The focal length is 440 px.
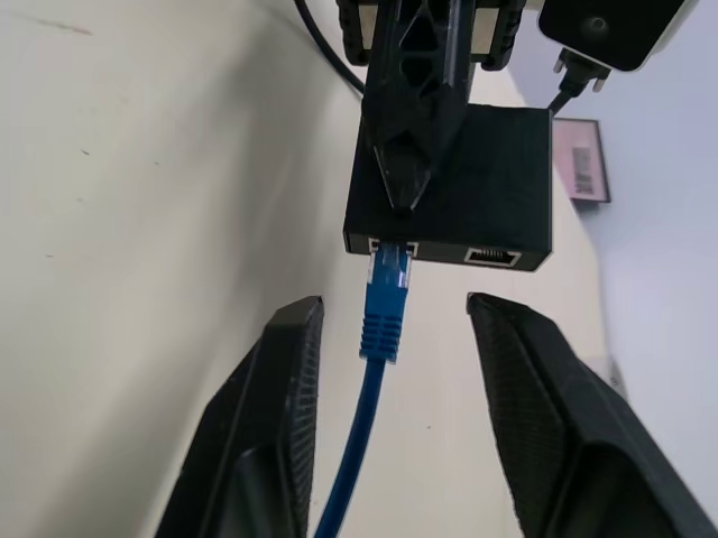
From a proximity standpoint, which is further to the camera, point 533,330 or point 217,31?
point 217,31

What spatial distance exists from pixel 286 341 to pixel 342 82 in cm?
23.5

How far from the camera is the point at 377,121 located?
0.358 ft

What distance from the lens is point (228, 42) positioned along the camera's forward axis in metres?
0.201

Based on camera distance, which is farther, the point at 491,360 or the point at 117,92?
the point at 117,92

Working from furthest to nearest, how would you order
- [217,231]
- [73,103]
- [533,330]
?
[217,231] > [73,103] > [533,330]

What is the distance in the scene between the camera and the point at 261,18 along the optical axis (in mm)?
225

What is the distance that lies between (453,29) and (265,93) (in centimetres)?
12.6

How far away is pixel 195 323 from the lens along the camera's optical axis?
150 millimetres

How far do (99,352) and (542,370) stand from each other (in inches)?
4.47

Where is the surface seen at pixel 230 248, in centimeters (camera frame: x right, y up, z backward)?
(-4.8, 0.8, -17.2)

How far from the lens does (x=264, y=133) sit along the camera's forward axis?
20.5cm

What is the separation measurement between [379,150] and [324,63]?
0.591ft

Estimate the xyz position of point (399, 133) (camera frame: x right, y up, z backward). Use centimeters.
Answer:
(1.1, 3.3, -10.9)

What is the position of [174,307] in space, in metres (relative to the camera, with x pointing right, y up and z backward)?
(-0.059, -0.013, -0.144)

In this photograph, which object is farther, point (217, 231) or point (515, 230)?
point (217, 231)

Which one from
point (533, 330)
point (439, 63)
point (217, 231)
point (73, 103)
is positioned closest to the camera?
point (533, 330)

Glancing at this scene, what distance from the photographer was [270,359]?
7.2 cm

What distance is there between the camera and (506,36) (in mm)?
136

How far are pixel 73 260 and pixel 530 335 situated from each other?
0.391 ft

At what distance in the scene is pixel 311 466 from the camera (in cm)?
7.7

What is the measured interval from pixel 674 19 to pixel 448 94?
0.086 metres

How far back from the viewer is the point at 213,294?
0.522ft
